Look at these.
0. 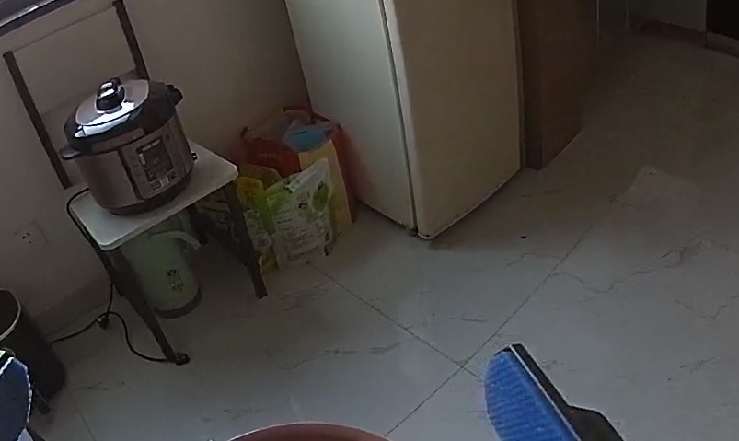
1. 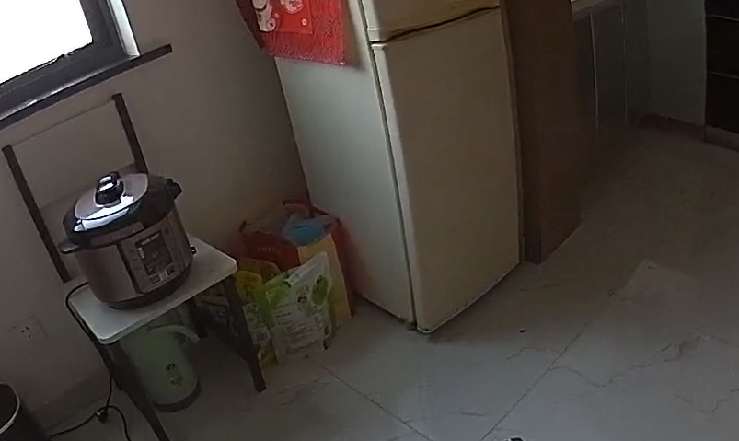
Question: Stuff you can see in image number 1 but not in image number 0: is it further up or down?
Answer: up

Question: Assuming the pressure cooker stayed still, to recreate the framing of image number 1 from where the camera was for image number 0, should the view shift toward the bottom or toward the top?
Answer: toward the top

